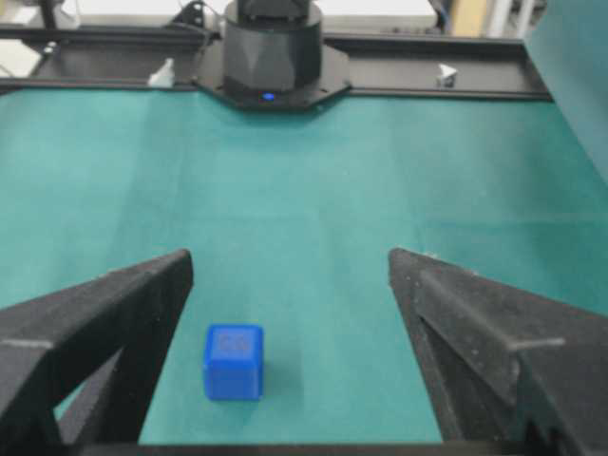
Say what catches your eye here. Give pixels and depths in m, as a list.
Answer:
- block [235, 361]: 0.401 m

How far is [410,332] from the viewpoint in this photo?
5.59 inches

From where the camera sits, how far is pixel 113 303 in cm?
10.8

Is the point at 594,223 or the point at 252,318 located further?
the point at 594,223

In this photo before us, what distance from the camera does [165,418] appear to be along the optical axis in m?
0.41

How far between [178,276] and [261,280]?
367 millimetres

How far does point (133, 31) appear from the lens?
809mm

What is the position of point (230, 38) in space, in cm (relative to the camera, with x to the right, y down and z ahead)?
(-7.7, -22.3, 69.4)

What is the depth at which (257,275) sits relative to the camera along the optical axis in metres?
0.52

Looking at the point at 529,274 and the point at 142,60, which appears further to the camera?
the point at 142,60

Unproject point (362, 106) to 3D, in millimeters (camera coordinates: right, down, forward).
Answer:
(74, -152, 720)

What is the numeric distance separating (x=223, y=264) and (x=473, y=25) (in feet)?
4.26

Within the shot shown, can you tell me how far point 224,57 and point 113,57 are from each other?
0.17 metres

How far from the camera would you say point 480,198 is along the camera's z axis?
60.6cm

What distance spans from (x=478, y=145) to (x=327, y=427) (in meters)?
0.39

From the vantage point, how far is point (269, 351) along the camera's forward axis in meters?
0.46

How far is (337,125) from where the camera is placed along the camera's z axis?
69.0cm

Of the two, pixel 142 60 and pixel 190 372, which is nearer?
pixel 190 372
